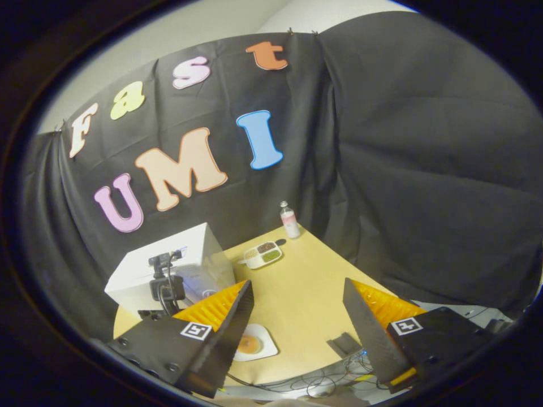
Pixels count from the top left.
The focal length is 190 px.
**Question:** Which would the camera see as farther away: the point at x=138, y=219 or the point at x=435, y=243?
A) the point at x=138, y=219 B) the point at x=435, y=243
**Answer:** A)

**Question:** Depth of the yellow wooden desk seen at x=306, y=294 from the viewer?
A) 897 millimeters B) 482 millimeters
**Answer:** B)

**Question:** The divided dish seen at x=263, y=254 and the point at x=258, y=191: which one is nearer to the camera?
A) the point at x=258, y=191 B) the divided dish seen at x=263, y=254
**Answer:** B)

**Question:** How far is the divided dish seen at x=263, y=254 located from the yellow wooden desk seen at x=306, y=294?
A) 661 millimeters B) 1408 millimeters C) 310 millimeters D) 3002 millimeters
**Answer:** C)

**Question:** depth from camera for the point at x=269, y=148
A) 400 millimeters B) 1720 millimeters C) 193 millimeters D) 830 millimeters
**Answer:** D)

